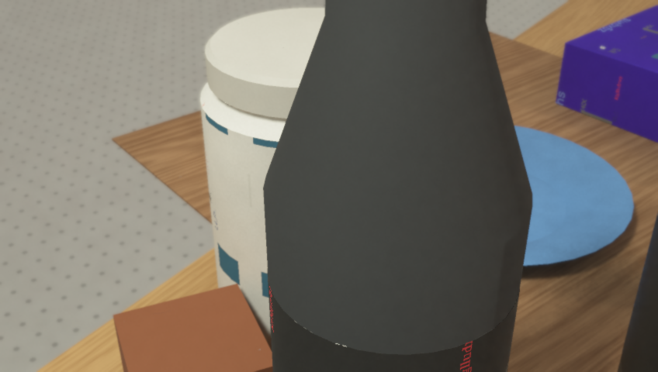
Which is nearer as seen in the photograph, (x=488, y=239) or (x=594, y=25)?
(x=488, y=239)

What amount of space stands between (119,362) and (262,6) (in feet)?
8.254

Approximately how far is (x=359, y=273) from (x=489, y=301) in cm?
3.0

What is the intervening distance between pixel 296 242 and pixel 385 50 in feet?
0.142

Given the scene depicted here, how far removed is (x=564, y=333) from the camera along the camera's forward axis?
336 mm

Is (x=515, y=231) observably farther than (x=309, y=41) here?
No

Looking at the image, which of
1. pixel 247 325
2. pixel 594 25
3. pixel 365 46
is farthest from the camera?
pixel 594 25

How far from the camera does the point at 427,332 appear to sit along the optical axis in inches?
6.37

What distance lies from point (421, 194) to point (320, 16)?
16.4cm

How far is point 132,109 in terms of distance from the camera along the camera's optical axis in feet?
6.717

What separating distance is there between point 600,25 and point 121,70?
5.965ft

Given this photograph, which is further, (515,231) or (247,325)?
(247,325)

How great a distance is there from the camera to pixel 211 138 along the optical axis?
275mm

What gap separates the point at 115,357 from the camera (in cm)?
32.7

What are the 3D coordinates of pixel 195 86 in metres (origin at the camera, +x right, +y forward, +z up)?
(-0.365, 2.170, 0.274)

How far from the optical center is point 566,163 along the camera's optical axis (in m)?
0.438

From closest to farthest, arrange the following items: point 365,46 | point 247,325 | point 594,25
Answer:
point 365,46
point 247,325
point 594,25

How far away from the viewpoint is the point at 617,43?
50.3cm

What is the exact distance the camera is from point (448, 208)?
0.151m

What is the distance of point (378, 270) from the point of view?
154 mm

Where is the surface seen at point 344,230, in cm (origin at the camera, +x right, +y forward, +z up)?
(0.3, 15.4, -0.9)

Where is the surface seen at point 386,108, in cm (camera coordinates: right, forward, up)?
(1.1, 14.7, 1.4)

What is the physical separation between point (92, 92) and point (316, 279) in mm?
2094
